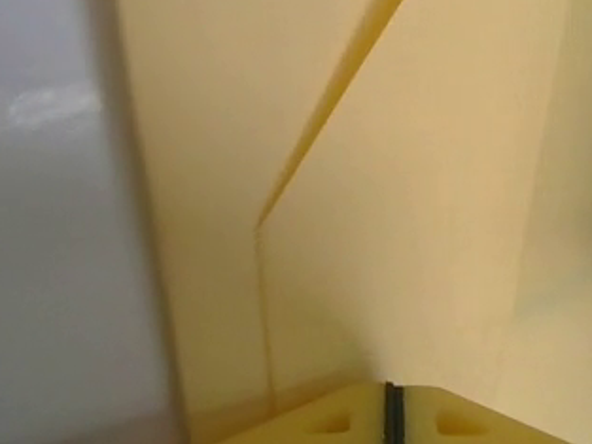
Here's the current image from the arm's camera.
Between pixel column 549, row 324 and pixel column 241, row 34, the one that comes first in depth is pixel column 241, row 34.
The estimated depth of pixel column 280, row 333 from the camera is 3.7in.
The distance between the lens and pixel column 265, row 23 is 3.4in.
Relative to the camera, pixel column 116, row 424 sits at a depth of 3.3in.
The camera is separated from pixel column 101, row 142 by 3.1in.
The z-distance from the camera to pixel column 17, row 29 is 2.9in.
